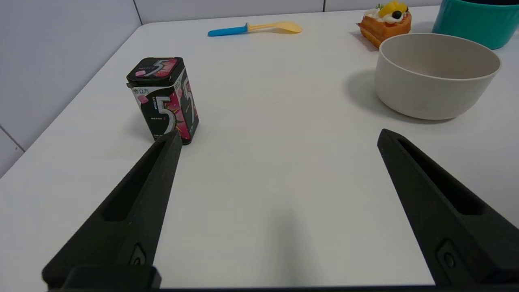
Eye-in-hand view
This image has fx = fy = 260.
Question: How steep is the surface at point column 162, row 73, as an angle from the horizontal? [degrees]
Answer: 5

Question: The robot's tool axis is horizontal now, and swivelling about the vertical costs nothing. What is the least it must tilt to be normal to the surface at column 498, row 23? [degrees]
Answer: 9

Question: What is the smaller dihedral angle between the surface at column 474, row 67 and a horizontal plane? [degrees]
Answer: 81

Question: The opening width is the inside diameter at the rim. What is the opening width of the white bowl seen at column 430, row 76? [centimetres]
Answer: 10.9

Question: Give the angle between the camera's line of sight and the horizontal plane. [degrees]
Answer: 42

